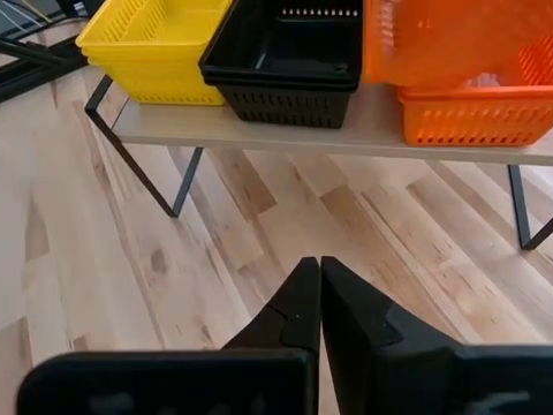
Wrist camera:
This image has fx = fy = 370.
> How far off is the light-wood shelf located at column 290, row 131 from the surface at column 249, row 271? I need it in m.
0.174 meters.
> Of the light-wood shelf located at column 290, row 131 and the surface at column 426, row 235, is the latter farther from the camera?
Yes.
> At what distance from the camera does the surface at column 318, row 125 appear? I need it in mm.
300 millimeters.
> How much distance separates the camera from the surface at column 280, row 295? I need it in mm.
78 millimeters.
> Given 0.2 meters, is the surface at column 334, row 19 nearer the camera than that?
No.
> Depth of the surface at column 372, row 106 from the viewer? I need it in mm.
312 millimeters.
